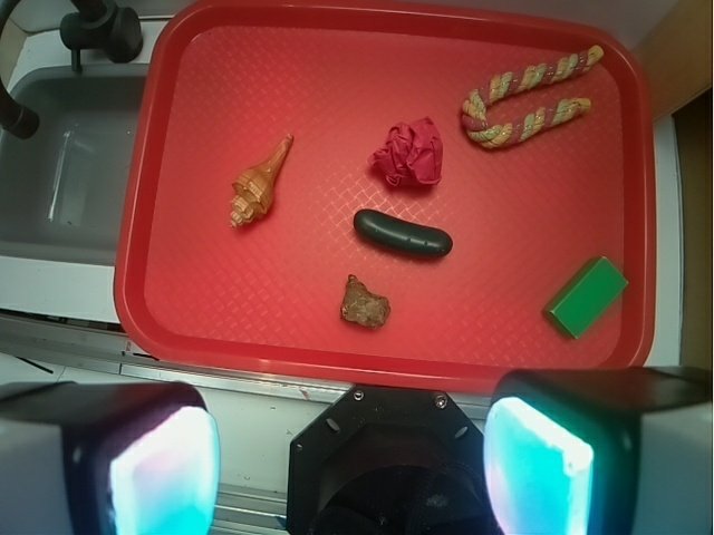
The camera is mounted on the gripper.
Query: Determine the distance from the green block located at (x=586, y=295) to the spot at pixel (x=464, y=313). Measure in inches. Don't use digits.
Result: four inches
Query: What depth does the camera see the green block located at (x=586, y=295) at? Measure in inches. Don't use digits.
Result: eleven inches
Query: Tell me if the spot at pixel (x=315, y=208) is beyond 7 inches from the camera. Yes or no?
Result: yes
